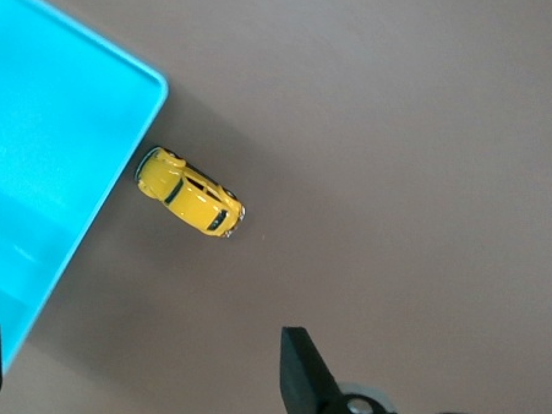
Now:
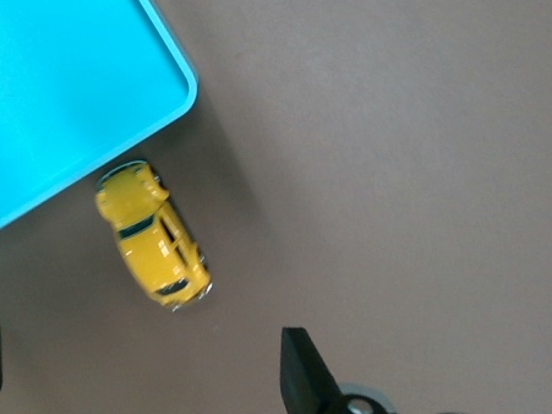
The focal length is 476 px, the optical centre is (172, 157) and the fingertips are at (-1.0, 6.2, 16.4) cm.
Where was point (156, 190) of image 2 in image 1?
[175, 162]
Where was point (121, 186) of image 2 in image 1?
[151, 171]
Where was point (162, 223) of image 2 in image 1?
[189, 181]
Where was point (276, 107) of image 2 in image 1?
[226, 67]
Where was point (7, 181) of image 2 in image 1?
[71, 205]
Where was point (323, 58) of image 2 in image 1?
[240, 20]
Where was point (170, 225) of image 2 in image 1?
[196, 180]
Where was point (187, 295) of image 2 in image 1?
[232, 221]
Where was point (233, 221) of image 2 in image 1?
[238, 158]
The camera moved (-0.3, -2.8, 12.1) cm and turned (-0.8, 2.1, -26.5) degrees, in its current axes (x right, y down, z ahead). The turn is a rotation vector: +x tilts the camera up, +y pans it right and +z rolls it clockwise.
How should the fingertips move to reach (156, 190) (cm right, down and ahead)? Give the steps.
Same point in image 1: (175, 162)
Lens distortion: small
Without the rotation = (175, 162) rotated by (0.8, -2.1, 26.5) degrees = (157, 152)
Parallax in y = 152 − 190 = -38 px
Pixels from centre = 152 − 157 = -5 px
Depth = (focal length × move down − pixels from centre × move ahead) ÷ parallax = (476 × (-2.8) − (-5) × 12.1) ÷ (-38) = (-1332.8 − (-60.5)) ÷ (-38) = -1272.3 ÷ (-38) = 33.5 cm
Right of the camera = (x − centre x) × depth ÷ focal length = (156 − 172) × 33.5 ÷ 476 = -1.1 cm
Down from the camera = (y − centre y) × depth ÷ focal length = (190 − 157) × 33.5 ÷ 476 = 2.3 cm
From the fingertips = (right, down, depth) − fingertips = (-1.1, 2.3, 33.5) − (-1.0, 6.2, 16.4) = (-0.1, -3.9, 17.1) cm
Is that point where the fingertips would close? no
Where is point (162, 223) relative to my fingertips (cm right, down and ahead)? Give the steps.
Same point in image 1: (189, 181)
Lens distortion: small
Without the rotation = (189, 181) rotated by (0.8, -2.1, 26.5) degrees = (161, 176)
Parallax in y = 176 − 223 = -47 px
Pixels from centre = 176 − 157 = 19 px
Depth = (focal length × move down − pixels from centre × move ahead) ÷ parallax = (476 × (-2.8) − 19 × 12.1) ÷ (-47) = (-1332.8 − 229.9) ÷ (-47) = -1562.7 ÷ (-47) = 33.2 cm
Right of the camera = (x − centre x) × depth ÷ focal length = (162 − 172) × 33.2 ÷ 476 = -0.7 cm
Down from the camera = (y − centre y) × depth ÷ focal length = (223 − 157) × 33.2 ÷ 476 = 4.6 cm
From the fingertips = (right, down, depth) − fingertips = (-0.7, 4.6, 33.2) − (-1.0, 6.2, 16.4) = (0.3, -1.6, 16.8) cm
Is that point where the fingertips would close? no
